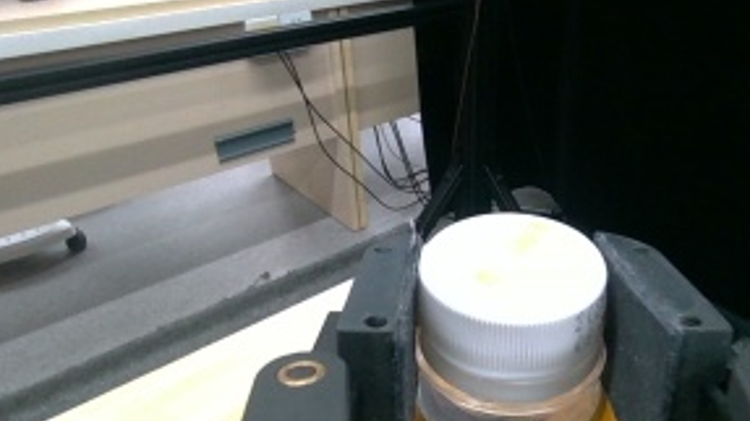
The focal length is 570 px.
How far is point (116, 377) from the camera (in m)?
1.273
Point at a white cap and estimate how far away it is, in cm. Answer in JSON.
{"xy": [503, 351], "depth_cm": 7.5}
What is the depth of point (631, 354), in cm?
8.0
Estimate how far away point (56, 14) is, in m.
1.087
